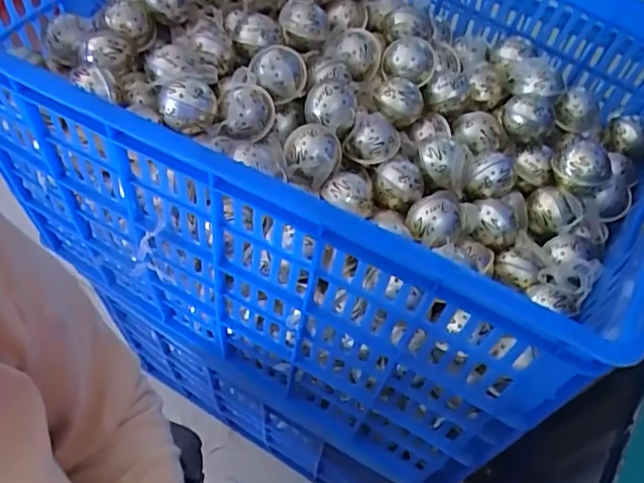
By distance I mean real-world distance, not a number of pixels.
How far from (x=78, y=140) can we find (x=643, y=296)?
1.613 ft

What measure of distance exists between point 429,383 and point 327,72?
355mm

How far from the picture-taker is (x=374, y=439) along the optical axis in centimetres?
72.2

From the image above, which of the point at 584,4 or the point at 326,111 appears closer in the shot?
the point at 326,111

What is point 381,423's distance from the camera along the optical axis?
68.2cm

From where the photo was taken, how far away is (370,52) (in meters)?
0.705

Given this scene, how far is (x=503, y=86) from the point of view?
745mm

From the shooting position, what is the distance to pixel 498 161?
0.642 meters

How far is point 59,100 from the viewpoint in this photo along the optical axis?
0.483 m

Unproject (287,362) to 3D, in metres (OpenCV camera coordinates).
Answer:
(-0.039, 0.136, 0.679)

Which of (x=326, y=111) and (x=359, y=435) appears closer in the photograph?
(x=326, y=111)

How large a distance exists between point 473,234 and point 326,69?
24.6 centimetres

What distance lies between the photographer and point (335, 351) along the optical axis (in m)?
0.618

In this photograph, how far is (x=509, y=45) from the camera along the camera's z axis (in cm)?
73.7

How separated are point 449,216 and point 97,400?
0.368 m

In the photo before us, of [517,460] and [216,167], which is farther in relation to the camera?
[517,460]

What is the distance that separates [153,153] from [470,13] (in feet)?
1.675

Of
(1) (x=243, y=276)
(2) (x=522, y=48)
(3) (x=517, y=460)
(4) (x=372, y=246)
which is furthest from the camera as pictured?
(3) (x=517, y=460)

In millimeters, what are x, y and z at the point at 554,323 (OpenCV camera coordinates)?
(159, 56, 413)

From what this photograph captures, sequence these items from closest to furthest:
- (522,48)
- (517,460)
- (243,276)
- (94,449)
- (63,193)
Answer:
(94,449)
(243,276)
(63,193)
(522,48)
(517,460)

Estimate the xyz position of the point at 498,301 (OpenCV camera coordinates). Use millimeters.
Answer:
(122, 42, 419)

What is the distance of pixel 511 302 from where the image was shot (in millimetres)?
414

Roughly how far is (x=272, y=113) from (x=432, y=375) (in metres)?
0.310
